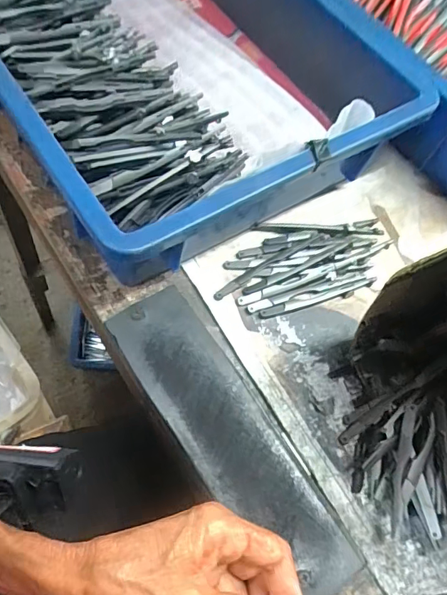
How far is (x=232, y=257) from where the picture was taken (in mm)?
368

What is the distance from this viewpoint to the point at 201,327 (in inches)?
12.92

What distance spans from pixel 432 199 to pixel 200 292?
0.741 ft

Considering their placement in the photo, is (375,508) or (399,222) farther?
(399,222)

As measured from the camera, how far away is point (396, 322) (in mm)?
318

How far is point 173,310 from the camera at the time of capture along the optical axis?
326mm

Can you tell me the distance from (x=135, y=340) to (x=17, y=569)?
152mm

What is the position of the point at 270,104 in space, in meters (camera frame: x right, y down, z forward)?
(0.039, -0.171, 0.443)

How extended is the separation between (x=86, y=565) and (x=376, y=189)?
37.2 cm

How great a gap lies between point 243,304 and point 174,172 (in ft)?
0.347

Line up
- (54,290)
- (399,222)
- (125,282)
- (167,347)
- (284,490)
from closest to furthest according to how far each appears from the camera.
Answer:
(284,490) < (167,347) < (125,282) < (399,222) < (54,290)

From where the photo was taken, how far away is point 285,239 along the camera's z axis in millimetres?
380

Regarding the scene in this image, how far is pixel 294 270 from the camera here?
36.8 cm

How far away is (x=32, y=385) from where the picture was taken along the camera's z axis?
1.862 feet

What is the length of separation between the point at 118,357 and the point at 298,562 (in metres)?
0.168

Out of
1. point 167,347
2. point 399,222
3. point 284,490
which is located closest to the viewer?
point 284,490

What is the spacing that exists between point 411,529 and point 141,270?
0.248 m

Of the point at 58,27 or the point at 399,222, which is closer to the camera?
the point at 58,27

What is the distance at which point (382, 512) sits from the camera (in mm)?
297

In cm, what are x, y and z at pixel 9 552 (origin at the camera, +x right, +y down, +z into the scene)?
(-10.3, 12.3, 20.2)

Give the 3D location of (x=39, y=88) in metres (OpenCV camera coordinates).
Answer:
(-0.129, -0.144, 0.321)

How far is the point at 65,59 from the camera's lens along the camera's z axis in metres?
0.342

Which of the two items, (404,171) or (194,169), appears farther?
(404,171)
